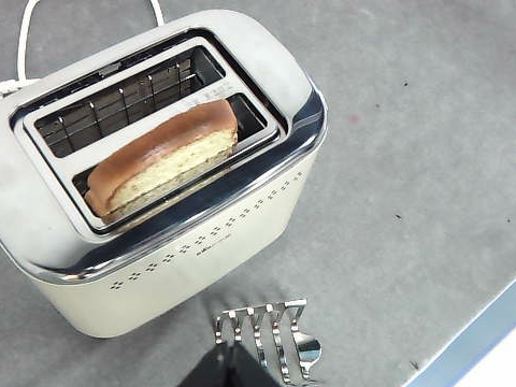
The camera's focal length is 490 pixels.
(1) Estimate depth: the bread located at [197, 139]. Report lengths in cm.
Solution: 30.4
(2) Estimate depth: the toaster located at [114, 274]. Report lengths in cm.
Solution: 31.3
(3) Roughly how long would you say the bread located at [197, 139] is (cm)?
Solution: 10.8
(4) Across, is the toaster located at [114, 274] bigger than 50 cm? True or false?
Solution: False.
